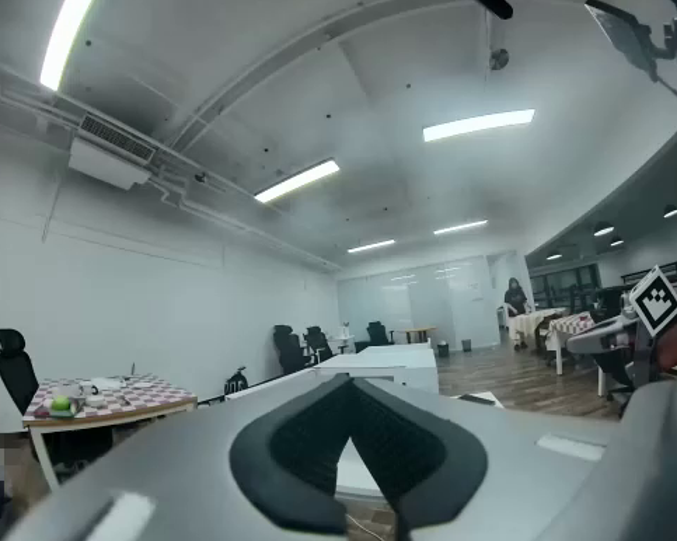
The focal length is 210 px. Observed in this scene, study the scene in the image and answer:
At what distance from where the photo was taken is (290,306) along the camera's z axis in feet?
16.630

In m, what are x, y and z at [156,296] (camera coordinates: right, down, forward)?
(-2.540, 0.350, 2.438)

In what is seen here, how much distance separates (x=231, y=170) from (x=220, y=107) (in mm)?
1430

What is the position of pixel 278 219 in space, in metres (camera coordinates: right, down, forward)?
(-1.502, -1.275, 5.110)

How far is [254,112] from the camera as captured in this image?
7.488 feet

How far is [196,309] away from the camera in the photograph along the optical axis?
298.2 centimetres

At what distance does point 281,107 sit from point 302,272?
4049mm

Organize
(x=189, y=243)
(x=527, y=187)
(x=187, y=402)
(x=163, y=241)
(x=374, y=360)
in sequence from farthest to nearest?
1. (x=527, y=187)
2. (x=189, y=243)
3. (x=163, y=241)
4. (x=187, y=402)
5. (x=374, y=360)

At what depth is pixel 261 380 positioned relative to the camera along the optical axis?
380.9 centimetres

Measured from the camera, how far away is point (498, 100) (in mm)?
2035

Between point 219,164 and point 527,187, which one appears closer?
point 219,164

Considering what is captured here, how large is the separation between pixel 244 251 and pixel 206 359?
2.150 m

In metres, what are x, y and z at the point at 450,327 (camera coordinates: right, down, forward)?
(3.066, 1.560, 5.244)

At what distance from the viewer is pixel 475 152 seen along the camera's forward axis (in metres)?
3.198

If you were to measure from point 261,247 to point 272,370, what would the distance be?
8.769 ft

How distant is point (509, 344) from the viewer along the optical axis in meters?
4.285

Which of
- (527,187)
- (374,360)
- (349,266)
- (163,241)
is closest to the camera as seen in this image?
(374,360)

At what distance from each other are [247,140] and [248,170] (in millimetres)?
735

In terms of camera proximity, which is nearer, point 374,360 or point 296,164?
point 374,360

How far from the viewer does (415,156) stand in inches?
135.02

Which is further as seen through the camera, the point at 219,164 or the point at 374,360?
the point at 219,164

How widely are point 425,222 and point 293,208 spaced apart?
12.270ft

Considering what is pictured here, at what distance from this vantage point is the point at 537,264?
5.213 metres
